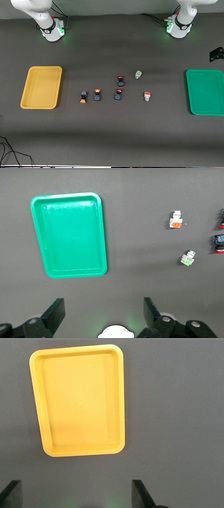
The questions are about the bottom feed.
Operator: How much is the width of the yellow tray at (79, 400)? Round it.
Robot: Probably around 27 centimetres.
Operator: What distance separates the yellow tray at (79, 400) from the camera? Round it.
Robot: Close to 59 centimetres.
